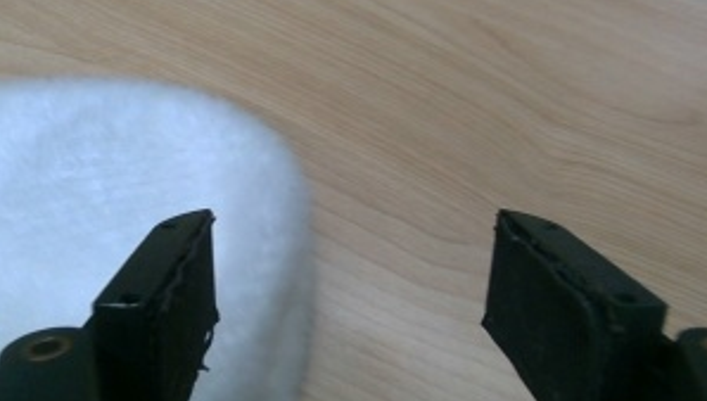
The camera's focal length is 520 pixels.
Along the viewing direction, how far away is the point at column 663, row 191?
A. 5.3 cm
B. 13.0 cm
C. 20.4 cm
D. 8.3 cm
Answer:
C
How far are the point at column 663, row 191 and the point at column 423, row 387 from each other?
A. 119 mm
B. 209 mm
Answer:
A
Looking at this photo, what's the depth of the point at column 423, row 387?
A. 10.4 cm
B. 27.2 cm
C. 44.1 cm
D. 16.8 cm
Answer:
D
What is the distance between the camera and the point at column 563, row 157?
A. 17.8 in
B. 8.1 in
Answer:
B
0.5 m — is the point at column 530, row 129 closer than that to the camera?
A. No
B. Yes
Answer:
B
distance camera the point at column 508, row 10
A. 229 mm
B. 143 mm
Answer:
A
